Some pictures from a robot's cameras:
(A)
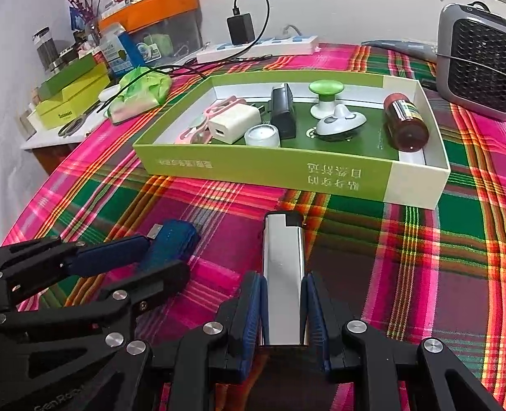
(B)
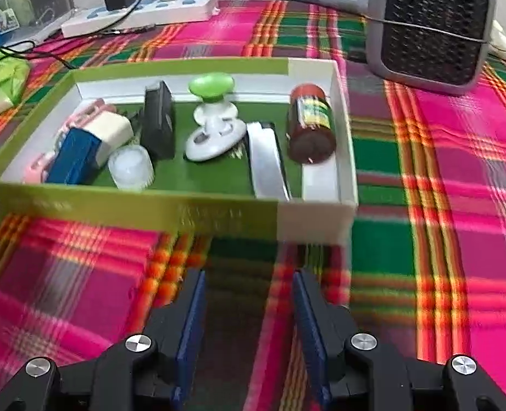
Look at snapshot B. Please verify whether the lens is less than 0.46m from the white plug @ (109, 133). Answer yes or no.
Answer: Yes
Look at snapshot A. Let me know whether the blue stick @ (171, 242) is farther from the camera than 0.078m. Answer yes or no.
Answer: Yes
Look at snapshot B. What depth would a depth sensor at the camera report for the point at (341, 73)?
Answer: Somewhere near 0.298m.
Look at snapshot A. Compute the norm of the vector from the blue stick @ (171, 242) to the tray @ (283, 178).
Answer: 0.083m
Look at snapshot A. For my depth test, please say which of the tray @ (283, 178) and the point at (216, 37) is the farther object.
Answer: That would be the point at (216, 37).
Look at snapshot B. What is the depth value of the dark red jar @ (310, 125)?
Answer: Estimated at 0.193m.
